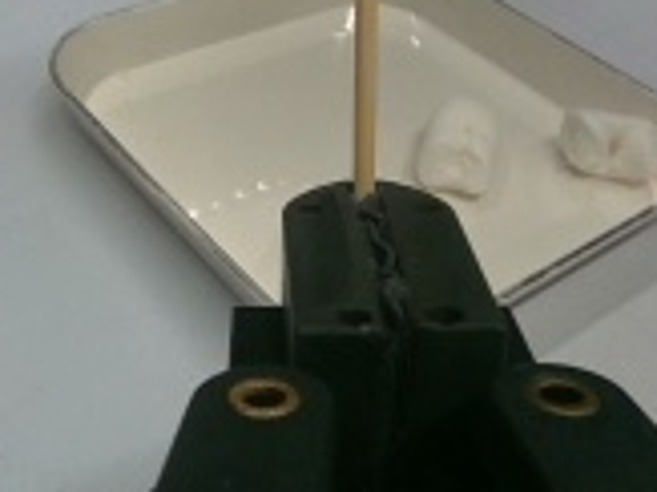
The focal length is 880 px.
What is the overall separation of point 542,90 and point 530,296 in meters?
0.098

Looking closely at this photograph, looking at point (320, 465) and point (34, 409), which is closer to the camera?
point (320, 465)

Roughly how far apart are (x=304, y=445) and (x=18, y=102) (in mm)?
222

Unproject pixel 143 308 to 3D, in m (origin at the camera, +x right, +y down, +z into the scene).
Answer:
(-0.044, 0.015, 0.207)

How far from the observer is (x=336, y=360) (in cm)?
7.7

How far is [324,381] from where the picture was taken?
7.7 cm

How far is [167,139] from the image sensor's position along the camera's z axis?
0.252m

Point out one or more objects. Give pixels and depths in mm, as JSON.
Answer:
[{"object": "tray", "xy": [130, 50], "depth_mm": 271}]

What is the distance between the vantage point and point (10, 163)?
0.240m

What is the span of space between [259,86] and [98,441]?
0.136 metres

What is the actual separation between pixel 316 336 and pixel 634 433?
0.087 feet

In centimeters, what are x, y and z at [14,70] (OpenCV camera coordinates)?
(-10.0, -5.6, 27.2)

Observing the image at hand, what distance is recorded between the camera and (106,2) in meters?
0.309

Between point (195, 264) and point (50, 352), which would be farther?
point (195, 264)

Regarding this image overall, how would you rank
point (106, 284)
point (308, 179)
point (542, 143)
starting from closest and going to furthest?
point (106, 284), point (308, 179), point (542, 143)

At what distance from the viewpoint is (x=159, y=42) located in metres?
0.277

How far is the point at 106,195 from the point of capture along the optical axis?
23.4 centimetres

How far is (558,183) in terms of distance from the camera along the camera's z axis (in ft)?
0.848
